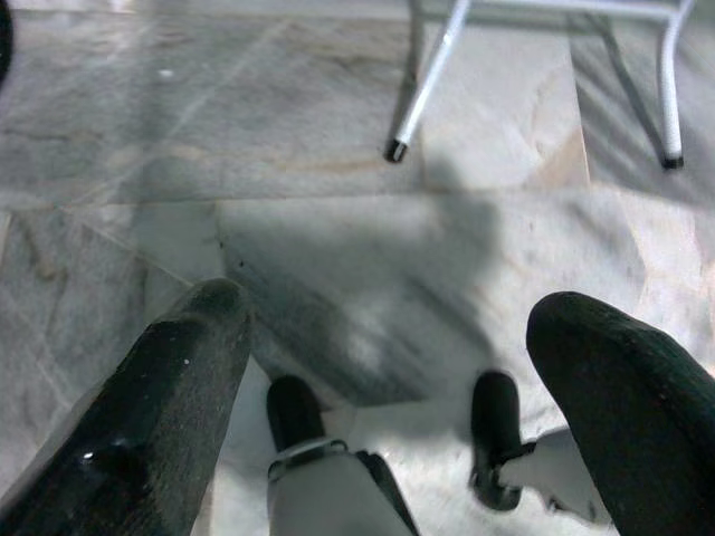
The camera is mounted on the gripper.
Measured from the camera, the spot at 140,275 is 65.3cm away.
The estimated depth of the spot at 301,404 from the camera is 62.6cm.
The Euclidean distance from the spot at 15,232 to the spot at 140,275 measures 18.4cm.
